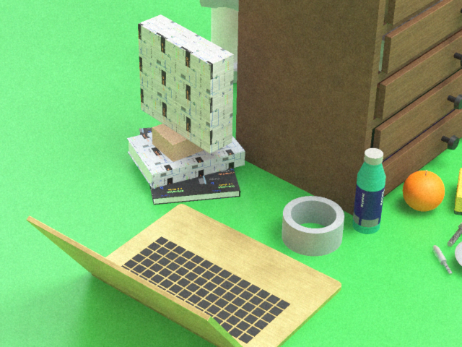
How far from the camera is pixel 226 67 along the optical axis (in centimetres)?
183.8

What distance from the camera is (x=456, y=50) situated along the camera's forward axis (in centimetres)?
191.2

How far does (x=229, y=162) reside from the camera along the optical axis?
1.984 m

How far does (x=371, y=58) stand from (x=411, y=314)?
402 mm

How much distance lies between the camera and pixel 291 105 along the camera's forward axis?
189.2 cm

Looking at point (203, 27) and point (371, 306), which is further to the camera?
point (203, 27)

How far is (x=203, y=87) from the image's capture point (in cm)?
184.8

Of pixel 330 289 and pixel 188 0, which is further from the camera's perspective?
pixel 188 0

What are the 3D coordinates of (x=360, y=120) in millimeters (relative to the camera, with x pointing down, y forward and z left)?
(-86, 1799, -211)

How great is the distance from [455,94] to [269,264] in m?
0.491

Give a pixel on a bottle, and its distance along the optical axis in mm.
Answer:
(369, 193), 1818 mm

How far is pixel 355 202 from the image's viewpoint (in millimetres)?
1851

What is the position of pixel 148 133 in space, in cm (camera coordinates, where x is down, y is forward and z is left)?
(-7.3, 202.8, 15.2)

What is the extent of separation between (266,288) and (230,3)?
0.678 metres

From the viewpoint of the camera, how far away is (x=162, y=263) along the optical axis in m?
1.777

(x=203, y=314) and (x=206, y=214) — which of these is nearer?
(x=203, y=314)

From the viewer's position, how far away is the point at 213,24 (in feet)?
7.315

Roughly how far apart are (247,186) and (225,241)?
0.174m

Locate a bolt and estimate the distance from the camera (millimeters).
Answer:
(455,236), 1848 millimeters
